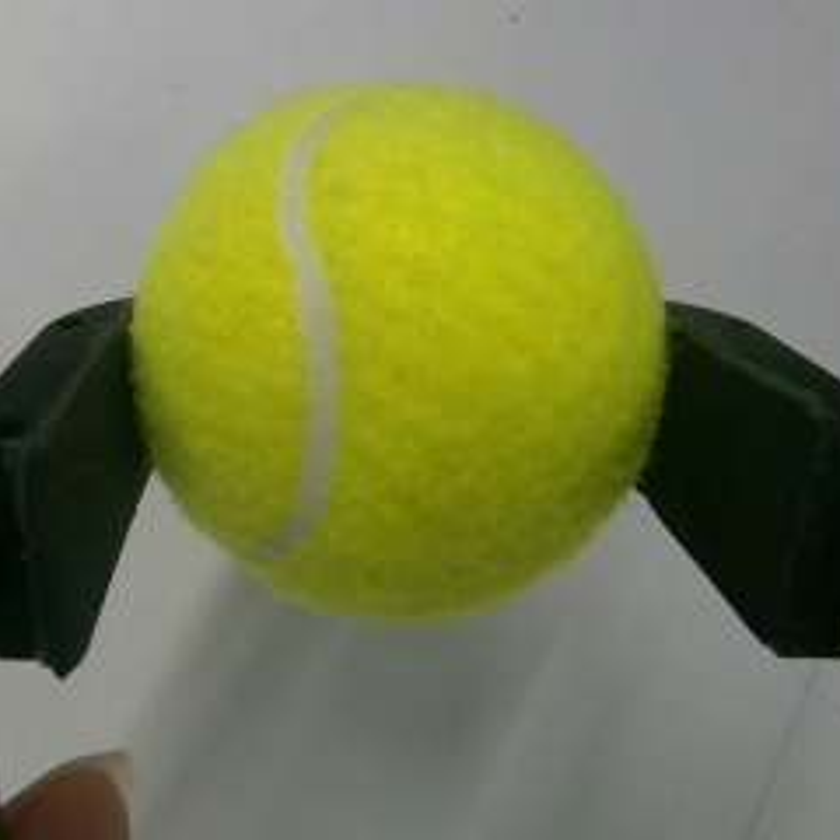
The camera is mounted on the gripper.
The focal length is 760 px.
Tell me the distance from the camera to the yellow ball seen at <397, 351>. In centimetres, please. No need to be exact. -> about 8 centimeters
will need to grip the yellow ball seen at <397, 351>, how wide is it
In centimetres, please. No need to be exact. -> about 7 centimeters
